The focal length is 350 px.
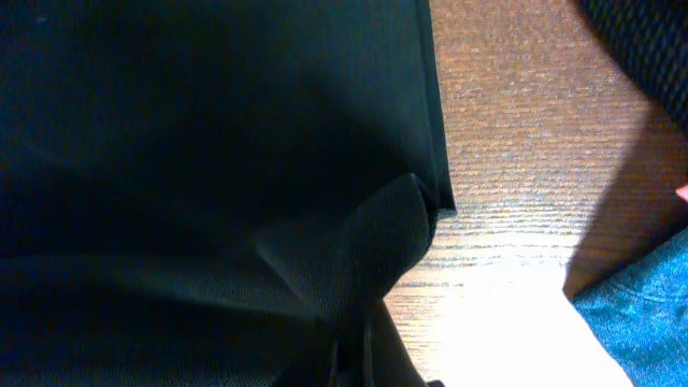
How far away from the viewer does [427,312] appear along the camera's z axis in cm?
17.0

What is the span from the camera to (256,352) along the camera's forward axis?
168 mm

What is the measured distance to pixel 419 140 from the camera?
0.499 feet

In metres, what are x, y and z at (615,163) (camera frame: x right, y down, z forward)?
(0.116, -0.012, 0.146)

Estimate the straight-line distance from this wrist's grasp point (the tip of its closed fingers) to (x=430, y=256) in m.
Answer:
0.08

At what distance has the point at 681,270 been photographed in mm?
129

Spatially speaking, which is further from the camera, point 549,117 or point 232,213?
point 232,213

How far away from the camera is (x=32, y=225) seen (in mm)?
180

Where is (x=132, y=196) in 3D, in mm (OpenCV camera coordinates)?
(-103, 2, 172)

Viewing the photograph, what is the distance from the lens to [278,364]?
0.16 m

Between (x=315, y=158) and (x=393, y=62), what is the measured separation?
53 mm

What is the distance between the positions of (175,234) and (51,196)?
7.1 cm

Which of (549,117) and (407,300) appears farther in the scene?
(407,300)

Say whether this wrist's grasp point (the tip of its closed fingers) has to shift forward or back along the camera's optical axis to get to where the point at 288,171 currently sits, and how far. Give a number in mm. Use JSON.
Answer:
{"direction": "forward", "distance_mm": 66}

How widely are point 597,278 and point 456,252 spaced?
0.06 m

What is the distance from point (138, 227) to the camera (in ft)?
0.57

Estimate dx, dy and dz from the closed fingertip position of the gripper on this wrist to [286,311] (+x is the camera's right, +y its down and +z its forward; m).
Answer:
(-0.025, 0.021, 0.069)

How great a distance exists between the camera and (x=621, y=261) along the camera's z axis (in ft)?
0.50

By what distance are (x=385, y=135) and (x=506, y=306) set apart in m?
0.10

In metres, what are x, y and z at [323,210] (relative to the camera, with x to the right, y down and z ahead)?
(-0.008, 0.008, 0.158)

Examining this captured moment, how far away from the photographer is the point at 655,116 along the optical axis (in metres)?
0.14

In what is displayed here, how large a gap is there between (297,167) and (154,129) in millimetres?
71

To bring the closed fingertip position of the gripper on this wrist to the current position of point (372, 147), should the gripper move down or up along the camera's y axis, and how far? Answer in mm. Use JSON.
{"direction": "up", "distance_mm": 54}
